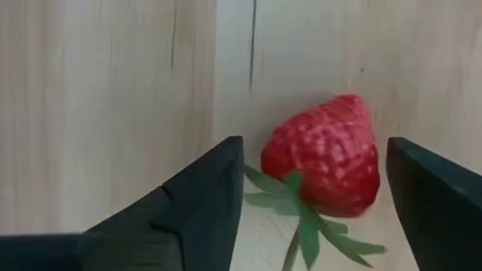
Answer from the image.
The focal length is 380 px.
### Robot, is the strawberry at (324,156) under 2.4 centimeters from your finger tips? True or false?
true

